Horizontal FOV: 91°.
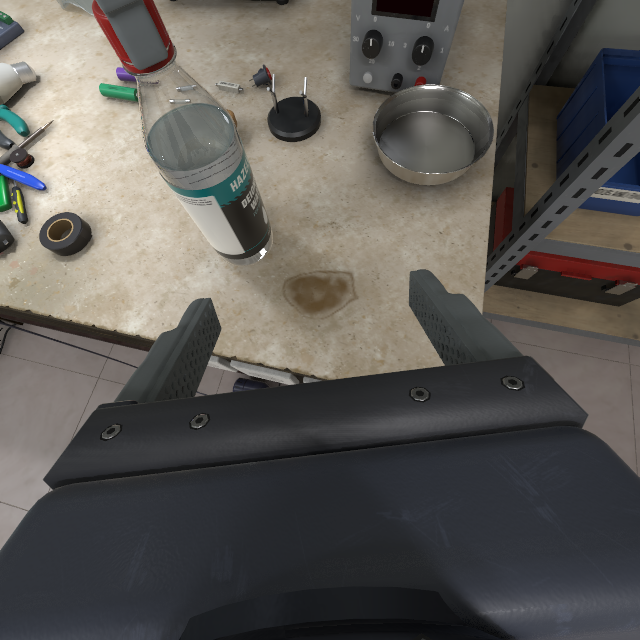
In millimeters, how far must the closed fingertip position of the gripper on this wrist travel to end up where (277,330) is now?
210

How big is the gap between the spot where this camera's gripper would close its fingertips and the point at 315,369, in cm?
19.7

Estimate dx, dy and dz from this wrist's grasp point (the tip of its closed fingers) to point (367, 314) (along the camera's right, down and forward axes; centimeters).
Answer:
(6.0, 0.3, 20.3)

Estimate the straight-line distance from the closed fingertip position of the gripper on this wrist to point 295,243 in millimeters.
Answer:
257

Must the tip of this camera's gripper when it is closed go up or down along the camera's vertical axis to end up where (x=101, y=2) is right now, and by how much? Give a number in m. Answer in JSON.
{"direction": "up", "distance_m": 0.144}

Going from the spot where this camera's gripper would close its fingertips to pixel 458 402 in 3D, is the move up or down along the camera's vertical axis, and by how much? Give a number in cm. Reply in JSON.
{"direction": "down", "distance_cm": 2.8}

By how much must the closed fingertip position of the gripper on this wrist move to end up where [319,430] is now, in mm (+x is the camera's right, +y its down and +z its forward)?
(4, 33, -98)

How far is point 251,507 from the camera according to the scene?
53mm

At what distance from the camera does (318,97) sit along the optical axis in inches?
19.00

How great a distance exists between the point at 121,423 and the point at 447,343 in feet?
0.34

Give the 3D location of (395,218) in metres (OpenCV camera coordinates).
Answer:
(0.098, -0.132, 0.405)

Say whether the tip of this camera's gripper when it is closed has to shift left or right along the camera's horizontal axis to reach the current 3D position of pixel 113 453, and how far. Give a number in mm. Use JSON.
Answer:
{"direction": "left", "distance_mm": 40}

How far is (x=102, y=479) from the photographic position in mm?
64

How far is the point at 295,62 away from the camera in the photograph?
1.676 ft

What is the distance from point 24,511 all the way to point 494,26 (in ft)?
5.22

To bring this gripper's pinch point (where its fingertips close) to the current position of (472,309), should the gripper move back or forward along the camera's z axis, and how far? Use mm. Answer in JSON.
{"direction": "back", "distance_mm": 44}

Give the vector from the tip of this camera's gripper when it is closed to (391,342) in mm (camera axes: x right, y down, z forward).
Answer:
(85, 35, 191)

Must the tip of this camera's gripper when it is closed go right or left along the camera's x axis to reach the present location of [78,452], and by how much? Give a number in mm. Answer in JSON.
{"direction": "left", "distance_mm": 49}

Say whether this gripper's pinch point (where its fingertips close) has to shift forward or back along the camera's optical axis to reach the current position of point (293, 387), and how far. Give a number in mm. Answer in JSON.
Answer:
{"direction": "back", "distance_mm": 86}

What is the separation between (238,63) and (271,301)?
433 mm
